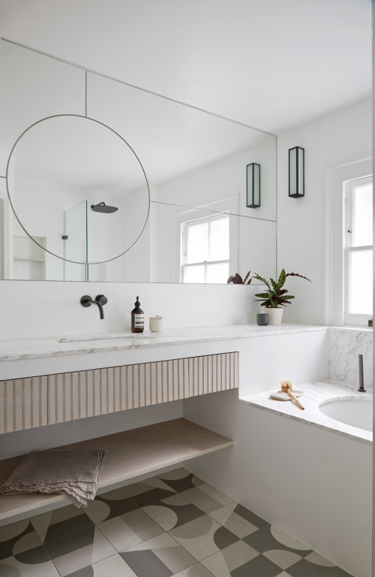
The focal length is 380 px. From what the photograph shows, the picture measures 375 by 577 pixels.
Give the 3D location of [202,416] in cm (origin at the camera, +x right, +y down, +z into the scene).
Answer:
(9, 75, 224)

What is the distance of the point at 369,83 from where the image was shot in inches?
86.0

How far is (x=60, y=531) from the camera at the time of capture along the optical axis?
174 centimetres

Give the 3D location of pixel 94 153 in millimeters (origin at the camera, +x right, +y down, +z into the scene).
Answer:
(-513, -740, 2088)

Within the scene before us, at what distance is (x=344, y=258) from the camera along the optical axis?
8.32 feet

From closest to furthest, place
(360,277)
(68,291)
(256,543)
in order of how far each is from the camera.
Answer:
1. (256,543)
2. (68,291)
3. (360,277)

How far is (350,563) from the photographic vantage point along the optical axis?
148cm

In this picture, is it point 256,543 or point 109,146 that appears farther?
point 109,146

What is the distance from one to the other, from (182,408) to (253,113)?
2.00 meters

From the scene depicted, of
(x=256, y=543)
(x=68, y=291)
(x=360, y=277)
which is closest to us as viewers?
(x=256, y=543)

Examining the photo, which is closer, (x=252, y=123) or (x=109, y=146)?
(x=109, y=146)

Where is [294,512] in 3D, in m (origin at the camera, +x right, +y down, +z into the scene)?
(0.47, 0.99, 1.69)

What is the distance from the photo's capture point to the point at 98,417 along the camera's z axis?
208 cm

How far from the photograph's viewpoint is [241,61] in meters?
1.98

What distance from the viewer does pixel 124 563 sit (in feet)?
5.06

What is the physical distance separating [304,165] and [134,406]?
6.83ft

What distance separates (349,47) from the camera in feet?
6.13

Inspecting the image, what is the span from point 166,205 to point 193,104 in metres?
0.69

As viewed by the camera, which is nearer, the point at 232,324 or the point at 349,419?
the point at 349,419

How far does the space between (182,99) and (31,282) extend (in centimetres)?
144

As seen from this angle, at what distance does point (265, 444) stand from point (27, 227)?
155 cm

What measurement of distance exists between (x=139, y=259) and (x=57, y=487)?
1207mm

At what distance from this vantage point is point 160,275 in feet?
7.50
